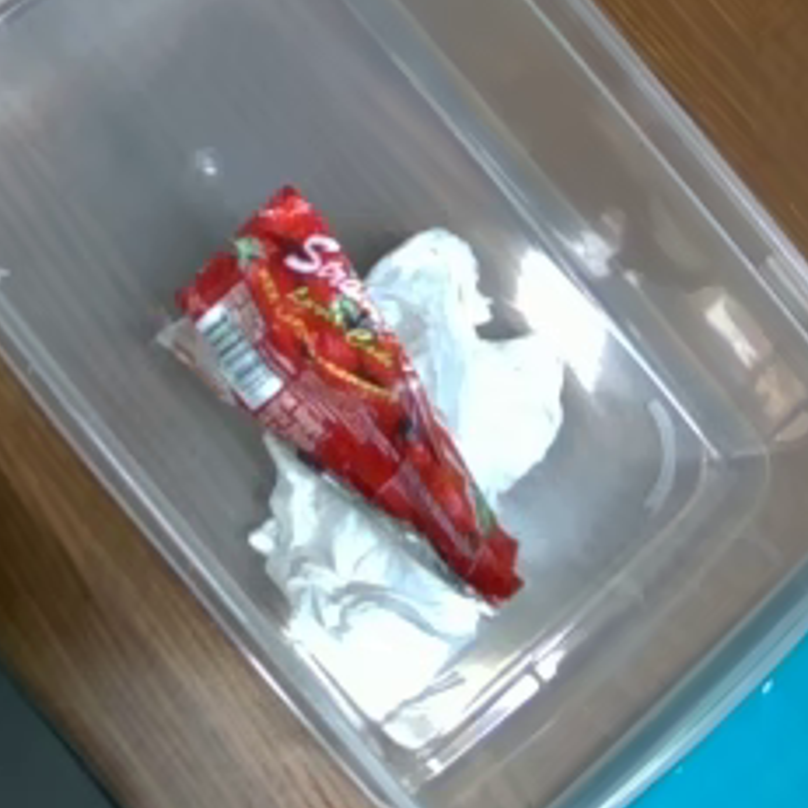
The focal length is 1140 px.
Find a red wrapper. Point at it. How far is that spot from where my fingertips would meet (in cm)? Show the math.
Where the fingertips would meet: pixel (302, 735), depth ≈ 9.5 cm
Red wrapper: pixel (288, 341), depth ≈ 33.7 cm
Forward = object depth - fingertip depth = 33.7 - 9.5 = 24.2 cm
Right of the fingertips ≈ -0.7 cm
Down from the fingertips ≈ -3.1 cm
Distance = √(forward² + right² + down²) = √(24.2² + (-0.7)² + (-3.1)²) = 24.4 cm
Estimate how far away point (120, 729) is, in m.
0.377
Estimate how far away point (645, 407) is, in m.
0.419
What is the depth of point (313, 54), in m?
0.421
